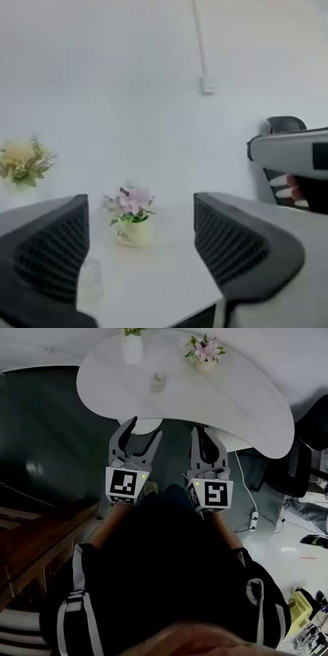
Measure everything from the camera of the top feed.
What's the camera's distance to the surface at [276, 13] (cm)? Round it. 115 cm
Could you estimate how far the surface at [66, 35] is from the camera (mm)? 635 mm
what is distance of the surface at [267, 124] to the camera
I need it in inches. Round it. 44 in
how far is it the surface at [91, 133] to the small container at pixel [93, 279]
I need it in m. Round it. 0.52 m
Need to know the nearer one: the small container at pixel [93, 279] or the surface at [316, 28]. the small container at pixel [93, 279]
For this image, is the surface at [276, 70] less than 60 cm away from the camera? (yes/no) no
